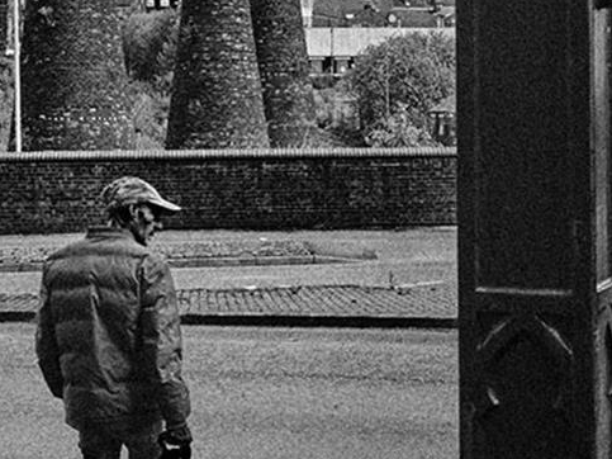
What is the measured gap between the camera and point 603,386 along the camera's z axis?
490 cm

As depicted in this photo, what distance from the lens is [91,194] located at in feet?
103

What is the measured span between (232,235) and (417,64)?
4261 cm

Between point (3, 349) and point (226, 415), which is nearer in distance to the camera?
point (226, 415)

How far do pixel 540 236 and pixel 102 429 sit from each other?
97.0 inches

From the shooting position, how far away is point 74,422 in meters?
6.64

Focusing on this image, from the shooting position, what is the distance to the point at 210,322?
17923mm

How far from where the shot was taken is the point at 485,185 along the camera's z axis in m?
4.92

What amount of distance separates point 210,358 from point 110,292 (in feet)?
27.9

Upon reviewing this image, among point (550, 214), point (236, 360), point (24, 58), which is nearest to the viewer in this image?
point (550, 214)

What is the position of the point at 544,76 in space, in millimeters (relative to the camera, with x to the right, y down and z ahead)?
(699, -451, 4842)

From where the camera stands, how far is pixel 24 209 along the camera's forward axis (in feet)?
103

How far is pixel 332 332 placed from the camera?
17.0 metres

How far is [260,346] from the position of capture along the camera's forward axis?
52.0 feet

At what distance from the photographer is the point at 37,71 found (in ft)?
125

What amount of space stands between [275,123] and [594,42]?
4009cm

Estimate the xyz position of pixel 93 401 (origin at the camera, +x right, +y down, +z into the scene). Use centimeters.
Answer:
(-87, 70, 658)

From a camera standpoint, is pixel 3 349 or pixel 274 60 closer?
pixel 3 349

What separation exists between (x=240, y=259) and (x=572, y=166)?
20480mm

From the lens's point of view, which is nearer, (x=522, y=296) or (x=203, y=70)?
(x=522, y=296)

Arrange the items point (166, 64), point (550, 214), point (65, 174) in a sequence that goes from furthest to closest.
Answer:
1. point (166, 64)
2. point (65, 174)
3. point (550, 214)

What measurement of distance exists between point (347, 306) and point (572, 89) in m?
13.8

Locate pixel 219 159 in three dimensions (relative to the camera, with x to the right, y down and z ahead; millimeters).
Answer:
(-1715, -1401, 32296)
